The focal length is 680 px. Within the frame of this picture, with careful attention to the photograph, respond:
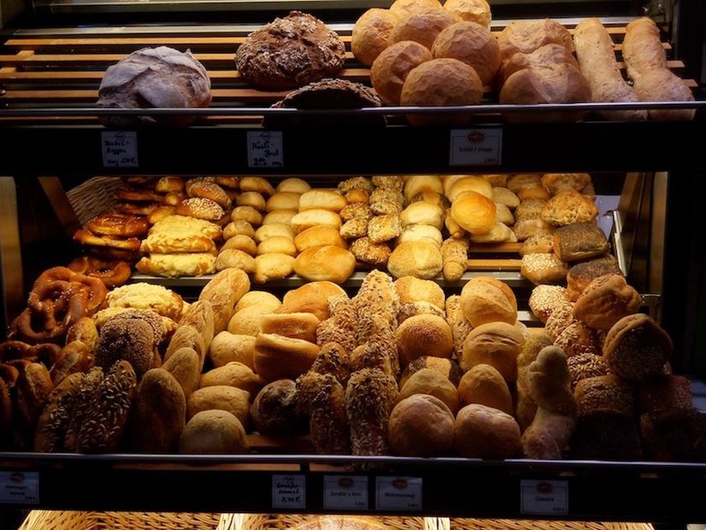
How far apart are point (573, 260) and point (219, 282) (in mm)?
1079

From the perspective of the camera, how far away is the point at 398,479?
4.57ft

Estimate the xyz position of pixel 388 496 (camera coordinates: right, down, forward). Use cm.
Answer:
(7, 47, 140)

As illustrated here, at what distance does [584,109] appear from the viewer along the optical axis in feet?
4.34

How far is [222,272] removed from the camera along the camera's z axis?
83.8 inches

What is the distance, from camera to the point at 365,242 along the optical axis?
225cm

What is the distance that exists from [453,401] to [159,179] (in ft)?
4.63

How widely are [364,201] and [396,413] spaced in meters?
1.09

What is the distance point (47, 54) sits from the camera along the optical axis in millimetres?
2095

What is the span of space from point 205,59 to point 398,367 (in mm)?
1038

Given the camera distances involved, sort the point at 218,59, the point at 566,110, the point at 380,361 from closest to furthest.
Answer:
the point at 566,110 → the point at 380,361 → the point at 218,59

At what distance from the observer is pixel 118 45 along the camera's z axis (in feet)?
6.74

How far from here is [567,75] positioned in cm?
150

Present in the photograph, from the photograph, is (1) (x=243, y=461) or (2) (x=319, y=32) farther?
(2) (x=319, y=32)

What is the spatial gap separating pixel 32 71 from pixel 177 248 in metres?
0.67

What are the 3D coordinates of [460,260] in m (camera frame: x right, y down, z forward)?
(0.34, -0.01, 2.12)

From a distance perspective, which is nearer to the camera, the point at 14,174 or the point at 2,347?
the point at 14,174

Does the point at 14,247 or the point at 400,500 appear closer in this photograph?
the point at 400,500

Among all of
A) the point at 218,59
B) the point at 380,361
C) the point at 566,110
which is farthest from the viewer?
the point at 218,59

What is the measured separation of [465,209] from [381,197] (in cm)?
34

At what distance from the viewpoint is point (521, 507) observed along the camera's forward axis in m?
1.38

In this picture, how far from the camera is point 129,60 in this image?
64.6 inches

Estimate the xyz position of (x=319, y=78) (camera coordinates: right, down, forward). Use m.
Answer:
(-0.09, -0.51, 1.87)
